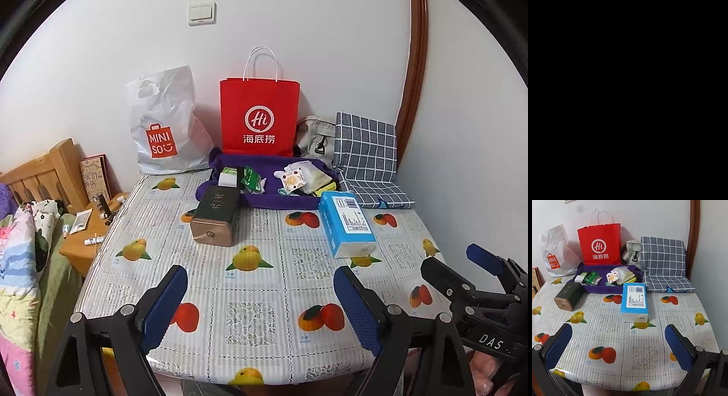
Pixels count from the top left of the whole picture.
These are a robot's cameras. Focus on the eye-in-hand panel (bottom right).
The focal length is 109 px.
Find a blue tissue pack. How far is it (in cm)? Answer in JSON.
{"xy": [634, 301], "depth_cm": 37.1}
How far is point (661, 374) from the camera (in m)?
0.226
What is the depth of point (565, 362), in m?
0.261
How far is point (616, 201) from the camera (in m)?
0.487
